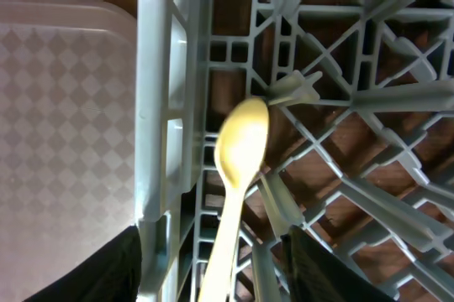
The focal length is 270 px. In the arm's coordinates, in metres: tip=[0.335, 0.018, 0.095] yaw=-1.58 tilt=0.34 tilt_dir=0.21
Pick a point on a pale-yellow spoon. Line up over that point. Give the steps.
Pale-yellow spoon: pixel (238, 164)
Spot straight below the gripper: (220, 185)
Error right in the image ≈ 0.011 m
Error up in the image ≈ 0.021 m
Image right, in the arm's axes = (cos(yaw), sin(yaw)) = (cos(-1.58), sin(-1.58)) = (-0.009, -1.000)
Image up, in the arm's axes = (-sin(yaw), cos(yaw)) = (1.000, -0.009)
Move = error right * image right + error up * image up = 0.011 * (-0.009, -1.000) + 0.021 * (1.000, -0.009) = (0.021, -0.011) m
Goal = tip + move = (0.335, 0.018) + (0.021, -0.011) = (0.356, 0.007) m
Distance to move = sqrt(0.021^2 + (-0.011)^2) = 0.024 m
Lined up to begin with (within 0.02 m)? 0.024 >= 0.02, so no
